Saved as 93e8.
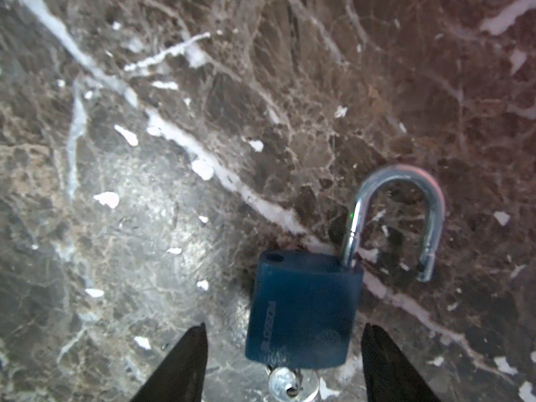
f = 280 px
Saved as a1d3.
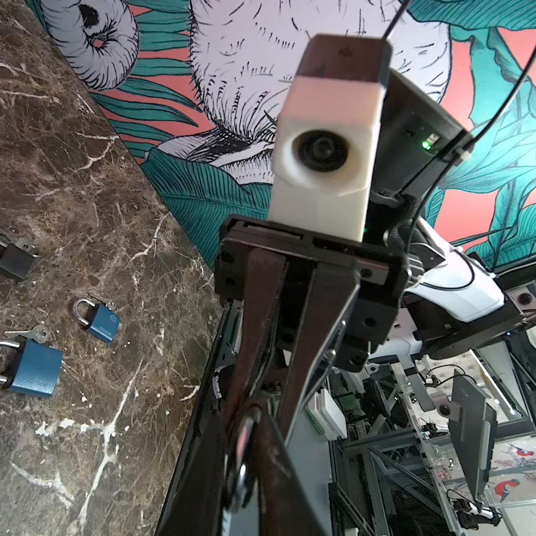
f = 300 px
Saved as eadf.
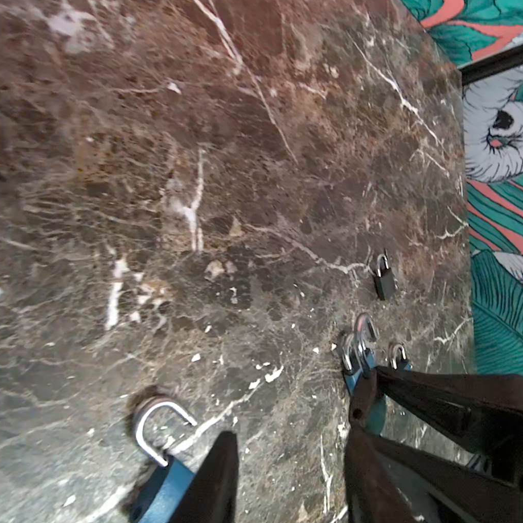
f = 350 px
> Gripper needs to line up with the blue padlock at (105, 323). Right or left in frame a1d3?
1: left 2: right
1: left
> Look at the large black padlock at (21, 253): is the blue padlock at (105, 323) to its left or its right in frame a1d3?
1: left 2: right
2: right
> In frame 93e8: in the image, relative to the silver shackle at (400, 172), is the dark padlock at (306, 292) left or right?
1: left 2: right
1: left
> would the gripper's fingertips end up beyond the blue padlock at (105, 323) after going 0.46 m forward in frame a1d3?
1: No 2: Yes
2: Yes
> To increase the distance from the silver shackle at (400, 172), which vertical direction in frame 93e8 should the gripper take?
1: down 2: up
1: down
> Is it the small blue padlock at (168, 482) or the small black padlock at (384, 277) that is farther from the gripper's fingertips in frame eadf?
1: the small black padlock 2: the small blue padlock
1: the small black padlock
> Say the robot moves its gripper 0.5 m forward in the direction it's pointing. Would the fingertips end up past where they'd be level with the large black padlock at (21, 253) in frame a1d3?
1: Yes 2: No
1: Yes
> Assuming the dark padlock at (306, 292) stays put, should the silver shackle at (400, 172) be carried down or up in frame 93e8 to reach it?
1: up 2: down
2: down
